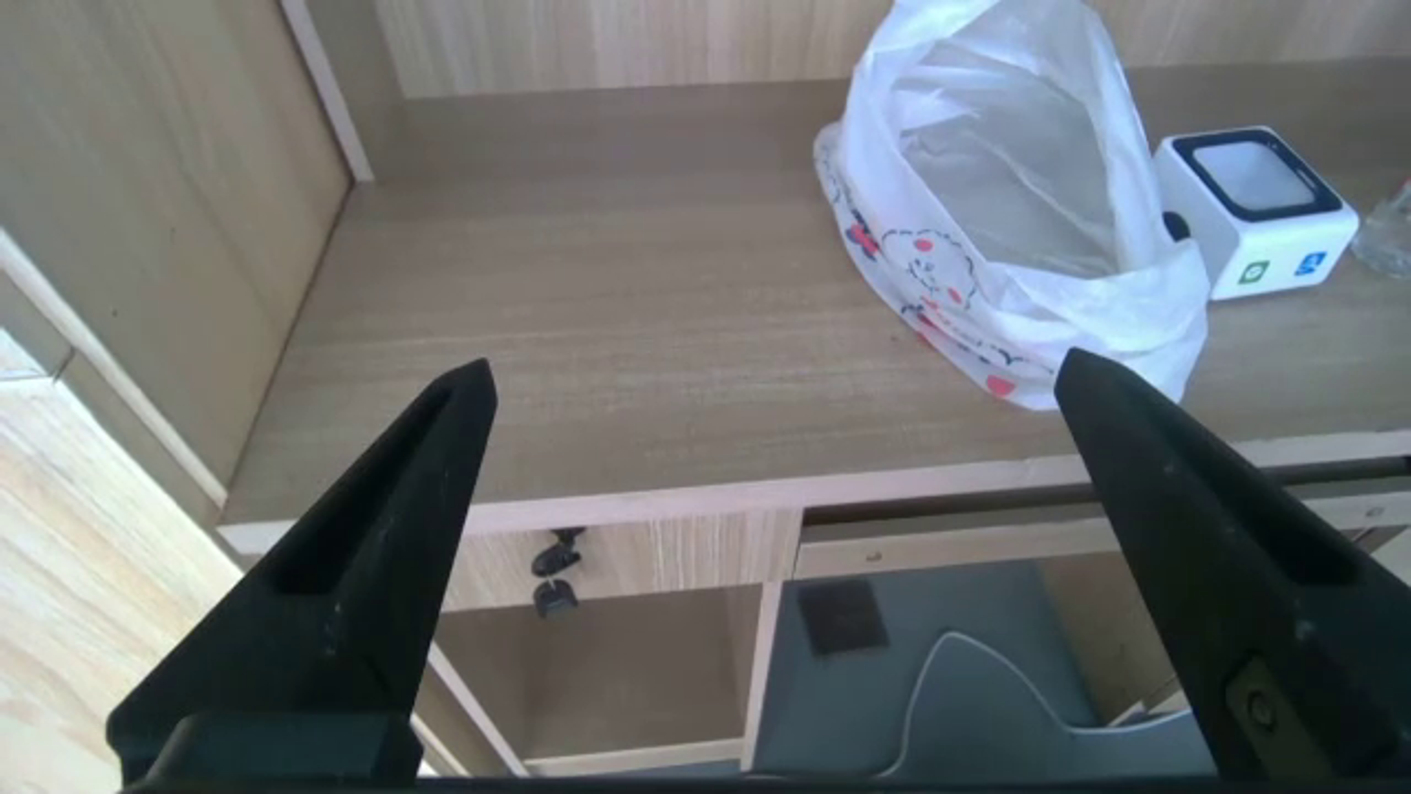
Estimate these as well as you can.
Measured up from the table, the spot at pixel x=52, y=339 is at 4.7 inches.
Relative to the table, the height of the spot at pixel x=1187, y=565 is 9.9 inches.
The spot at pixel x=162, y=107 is 5.9 inches above the table.
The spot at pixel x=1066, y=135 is 2.0 inches above the table.
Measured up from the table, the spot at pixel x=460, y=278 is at 0.0 inches.
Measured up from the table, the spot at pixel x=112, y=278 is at 4.7 inches.
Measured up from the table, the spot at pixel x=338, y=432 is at 0.0 inches.
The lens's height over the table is 13.0 inches.
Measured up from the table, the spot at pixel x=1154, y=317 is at 3.3 inches.
